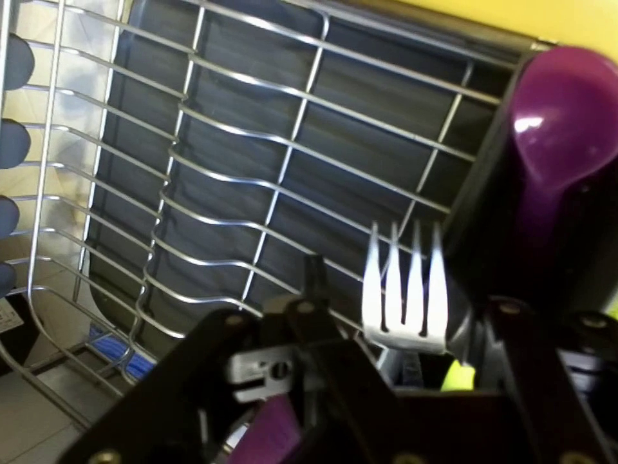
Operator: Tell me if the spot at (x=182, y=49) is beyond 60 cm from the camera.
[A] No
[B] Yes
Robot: [A]
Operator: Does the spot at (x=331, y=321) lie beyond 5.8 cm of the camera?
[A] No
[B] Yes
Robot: [B]
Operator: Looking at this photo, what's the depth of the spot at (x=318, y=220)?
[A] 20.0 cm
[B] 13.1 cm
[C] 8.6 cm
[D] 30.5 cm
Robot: [D]
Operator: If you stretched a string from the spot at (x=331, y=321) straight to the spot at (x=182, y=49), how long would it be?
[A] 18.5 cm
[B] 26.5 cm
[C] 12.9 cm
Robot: [B]
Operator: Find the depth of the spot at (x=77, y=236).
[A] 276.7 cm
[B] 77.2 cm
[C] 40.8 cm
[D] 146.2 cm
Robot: [C]
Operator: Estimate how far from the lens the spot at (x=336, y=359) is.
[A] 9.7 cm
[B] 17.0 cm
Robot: [A]
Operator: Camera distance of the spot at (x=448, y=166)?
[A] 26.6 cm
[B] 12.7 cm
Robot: [A]
